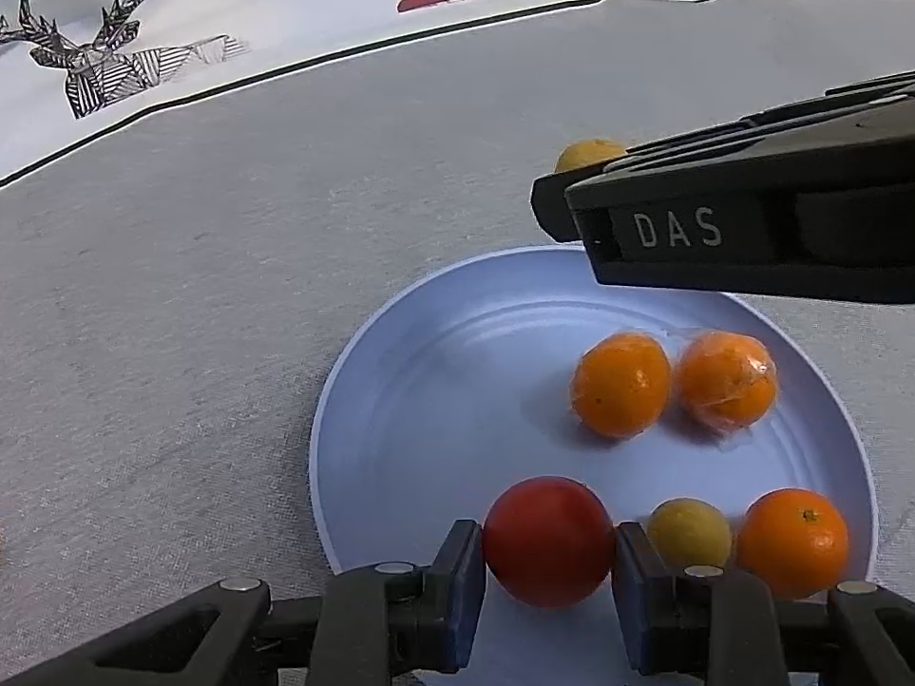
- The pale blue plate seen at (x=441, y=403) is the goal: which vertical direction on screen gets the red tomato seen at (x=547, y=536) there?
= up
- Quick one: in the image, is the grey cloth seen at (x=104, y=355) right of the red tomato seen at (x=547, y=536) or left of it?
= left
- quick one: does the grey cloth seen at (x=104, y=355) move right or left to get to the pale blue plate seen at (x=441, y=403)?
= right
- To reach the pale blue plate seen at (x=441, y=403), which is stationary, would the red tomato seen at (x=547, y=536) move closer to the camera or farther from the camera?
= farther
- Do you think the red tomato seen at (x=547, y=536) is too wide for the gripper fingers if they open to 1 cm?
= Yep.
